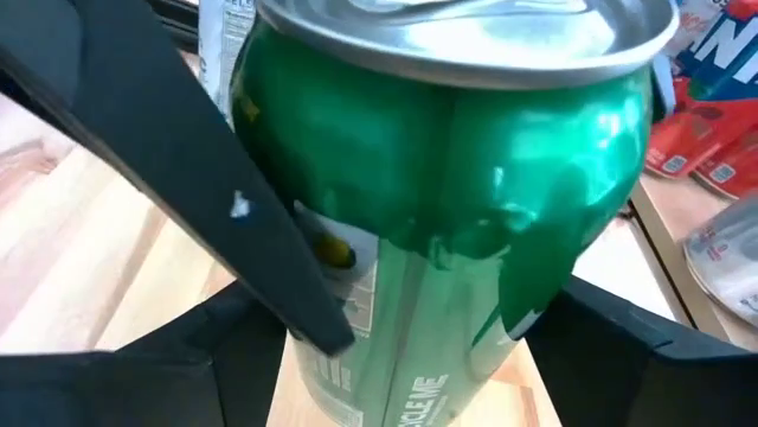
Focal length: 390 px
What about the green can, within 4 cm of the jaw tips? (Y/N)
N.
